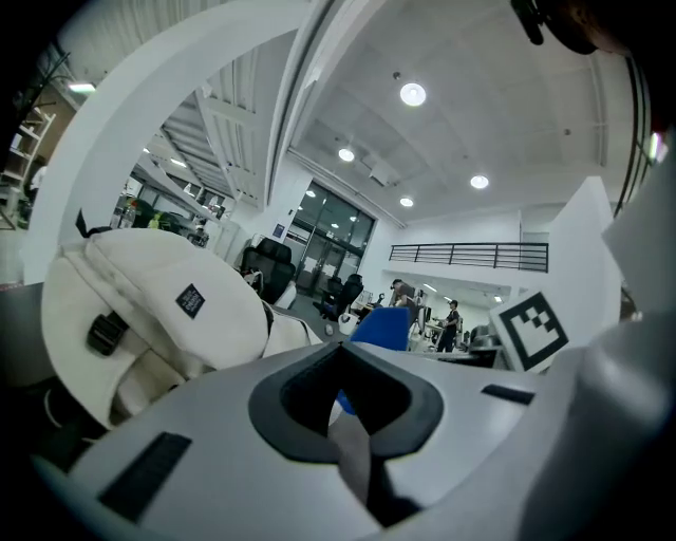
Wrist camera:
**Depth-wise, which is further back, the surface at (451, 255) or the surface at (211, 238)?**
The surface at (451, 255).

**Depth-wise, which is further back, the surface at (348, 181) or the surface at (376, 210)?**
The surface at (376, 210).

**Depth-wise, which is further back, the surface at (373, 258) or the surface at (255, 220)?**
The surface at (373, 258).

